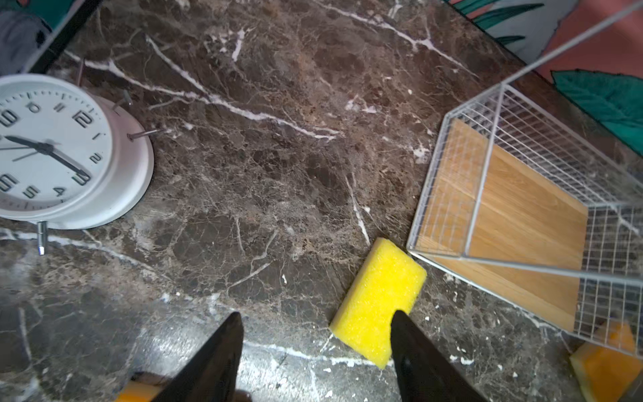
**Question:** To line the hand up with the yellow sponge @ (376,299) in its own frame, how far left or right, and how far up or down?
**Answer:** 7.1 centimetres right / 12.5 centimetres down

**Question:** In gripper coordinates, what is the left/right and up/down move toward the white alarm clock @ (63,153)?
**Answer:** 19.4 centimetres left / 3.5 centimetres up

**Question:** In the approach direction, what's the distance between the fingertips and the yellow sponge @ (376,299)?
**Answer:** 11.5 centimetres

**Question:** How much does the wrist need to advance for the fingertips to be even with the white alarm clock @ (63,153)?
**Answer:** 11.1 centimetres

